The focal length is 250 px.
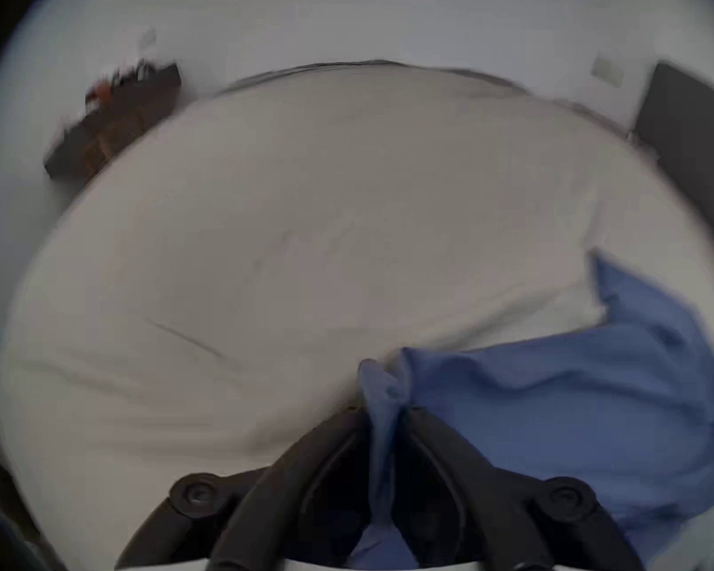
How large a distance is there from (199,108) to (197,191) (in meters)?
0.684

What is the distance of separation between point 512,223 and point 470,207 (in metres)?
0.043

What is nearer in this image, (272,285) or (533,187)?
(272,285)

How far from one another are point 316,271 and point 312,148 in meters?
0.205

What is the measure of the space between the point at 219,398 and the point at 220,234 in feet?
0.479

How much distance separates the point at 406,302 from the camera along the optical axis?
162 millimetres

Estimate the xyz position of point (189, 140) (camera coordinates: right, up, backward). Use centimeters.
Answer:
(-36.2, 30.2, -40.5)

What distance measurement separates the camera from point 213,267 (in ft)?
0.622

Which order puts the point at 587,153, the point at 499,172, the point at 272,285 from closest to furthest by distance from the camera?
the point at 272,285 < the point at 499,172 < the point at 587,153

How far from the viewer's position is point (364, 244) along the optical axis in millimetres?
192

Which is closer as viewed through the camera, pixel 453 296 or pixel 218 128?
pixel 453 296

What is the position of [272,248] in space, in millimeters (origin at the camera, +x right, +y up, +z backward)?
(-68, 30, -196)

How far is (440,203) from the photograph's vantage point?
216 mm

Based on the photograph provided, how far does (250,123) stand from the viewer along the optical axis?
0.395 metres

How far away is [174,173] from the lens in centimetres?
31.4

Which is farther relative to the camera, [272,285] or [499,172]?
[499,172]

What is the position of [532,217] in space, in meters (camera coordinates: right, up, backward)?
(0.172, 0.069, -0.204)

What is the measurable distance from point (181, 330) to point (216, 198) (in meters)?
0.160

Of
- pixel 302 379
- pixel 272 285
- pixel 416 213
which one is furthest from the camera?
pixel 416 213

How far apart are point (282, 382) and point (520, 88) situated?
3.857 ft

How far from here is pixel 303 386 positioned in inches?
5.44

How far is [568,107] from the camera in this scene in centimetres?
58.9

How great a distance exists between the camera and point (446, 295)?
163 mm
